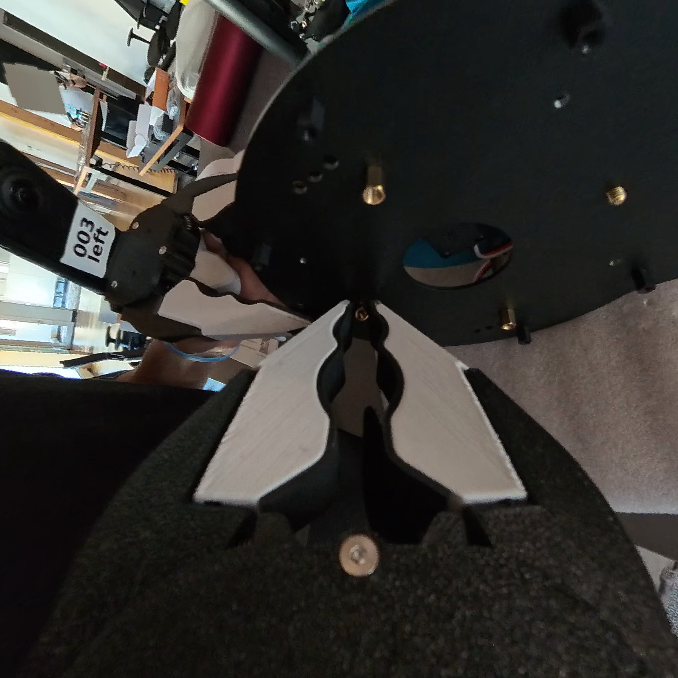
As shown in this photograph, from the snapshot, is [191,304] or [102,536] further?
[191,304]

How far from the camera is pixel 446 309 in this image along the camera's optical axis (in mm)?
158

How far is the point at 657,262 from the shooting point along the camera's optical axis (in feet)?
0.387

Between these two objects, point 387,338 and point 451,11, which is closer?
point 451,11

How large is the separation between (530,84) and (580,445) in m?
0.150

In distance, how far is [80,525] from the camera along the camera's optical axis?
0.196 meters

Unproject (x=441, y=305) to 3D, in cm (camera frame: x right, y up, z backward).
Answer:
(4.9, 1.5, -15.5)

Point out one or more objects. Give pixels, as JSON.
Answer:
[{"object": "small brass fitting", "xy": [361, 316]}]

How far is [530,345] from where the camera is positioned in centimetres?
17.1

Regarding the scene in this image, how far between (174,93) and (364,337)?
3023 millimetres

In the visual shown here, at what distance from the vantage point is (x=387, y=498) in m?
0.233

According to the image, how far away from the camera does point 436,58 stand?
0.221 ft

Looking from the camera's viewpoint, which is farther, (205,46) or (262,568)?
(205,46)

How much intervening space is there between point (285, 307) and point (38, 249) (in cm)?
13.7

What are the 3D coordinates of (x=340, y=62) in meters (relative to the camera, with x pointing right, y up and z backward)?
(0.001, 0.057, -0.070)

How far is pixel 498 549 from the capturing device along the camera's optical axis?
54 mm

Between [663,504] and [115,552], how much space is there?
184 mm

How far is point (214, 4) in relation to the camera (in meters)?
0.352
